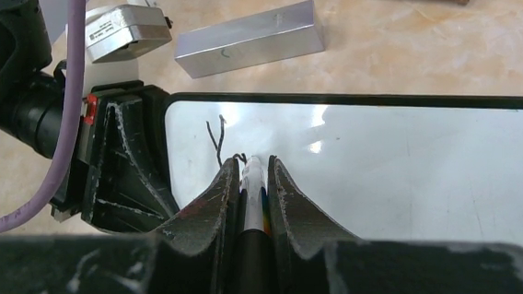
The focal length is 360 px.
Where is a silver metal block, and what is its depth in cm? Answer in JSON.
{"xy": [287, 31], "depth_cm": 37.4}
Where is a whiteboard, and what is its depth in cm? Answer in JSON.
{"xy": [398, 173], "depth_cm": 18.5}
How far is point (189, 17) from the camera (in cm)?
51.3
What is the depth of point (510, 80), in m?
0.309
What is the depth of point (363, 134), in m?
0.189
